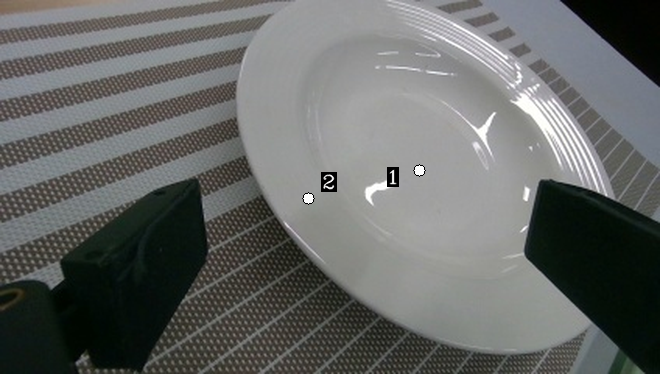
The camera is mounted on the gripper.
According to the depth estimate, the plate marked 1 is 19.0 cm from the camera.
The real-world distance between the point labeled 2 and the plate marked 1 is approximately 8.7 cm.
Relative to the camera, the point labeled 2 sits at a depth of 12.8 cm.
